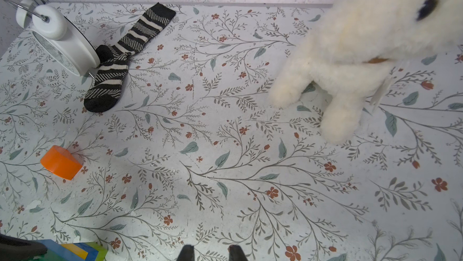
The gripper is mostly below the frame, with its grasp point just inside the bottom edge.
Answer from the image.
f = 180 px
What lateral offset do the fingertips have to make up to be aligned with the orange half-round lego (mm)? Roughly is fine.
left by 267 millimeters
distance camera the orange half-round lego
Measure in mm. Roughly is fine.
roughly 314 millimeters
